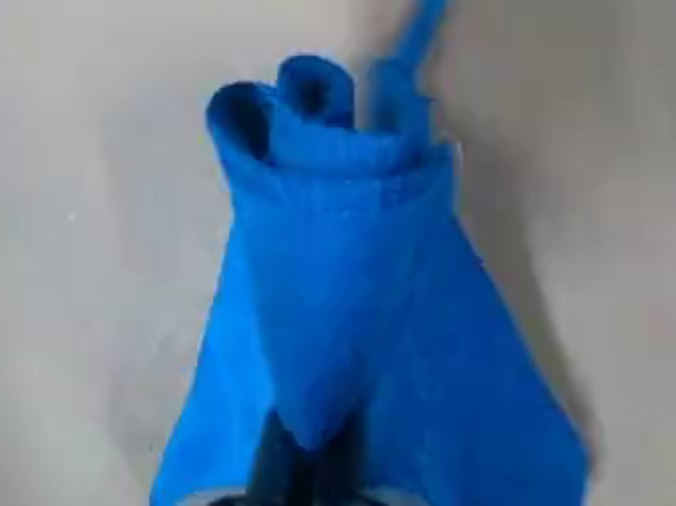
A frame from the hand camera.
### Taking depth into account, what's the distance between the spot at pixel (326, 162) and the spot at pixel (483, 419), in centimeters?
9.2 centimeters

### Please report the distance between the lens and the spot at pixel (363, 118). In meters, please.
0.212 meters or so.

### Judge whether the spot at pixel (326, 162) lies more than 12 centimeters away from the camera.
yep

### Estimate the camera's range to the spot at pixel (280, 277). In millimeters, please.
The camera is 160 millimeters from the spot at pixel (280, 277).

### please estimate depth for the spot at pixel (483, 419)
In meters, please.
About 0.206 meters.

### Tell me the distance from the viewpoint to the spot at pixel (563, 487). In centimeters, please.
The depth is 22.0 centimeters.

